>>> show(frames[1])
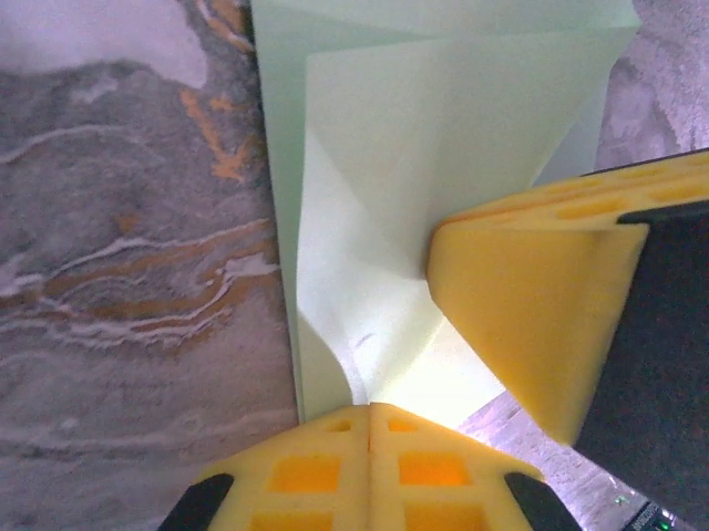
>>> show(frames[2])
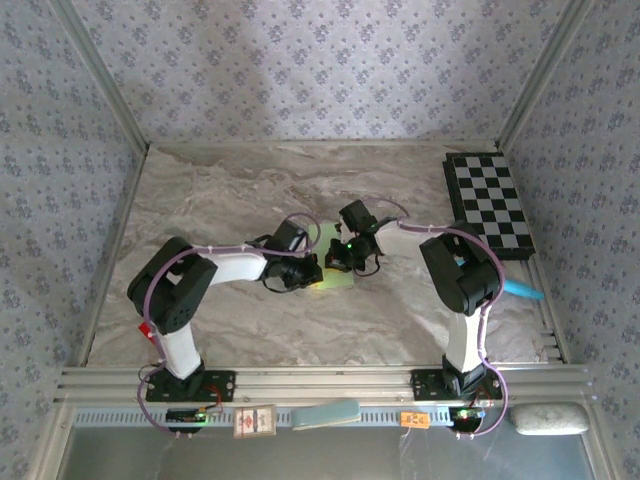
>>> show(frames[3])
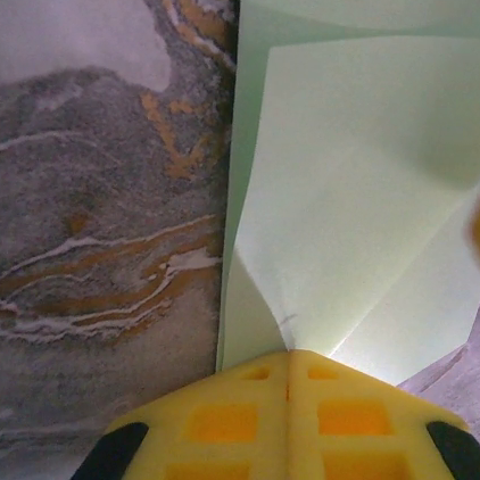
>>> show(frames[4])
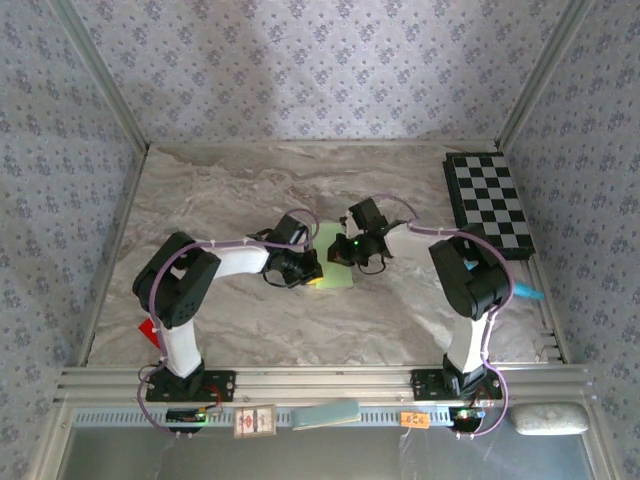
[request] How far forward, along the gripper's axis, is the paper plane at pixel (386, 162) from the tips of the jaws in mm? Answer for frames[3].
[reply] 13 millimetres.
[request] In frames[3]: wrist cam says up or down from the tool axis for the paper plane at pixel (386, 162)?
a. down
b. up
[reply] b
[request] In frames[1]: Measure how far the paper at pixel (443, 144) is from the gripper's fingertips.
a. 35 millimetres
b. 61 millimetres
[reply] b
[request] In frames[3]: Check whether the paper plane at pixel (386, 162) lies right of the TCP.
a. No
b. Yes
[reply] b
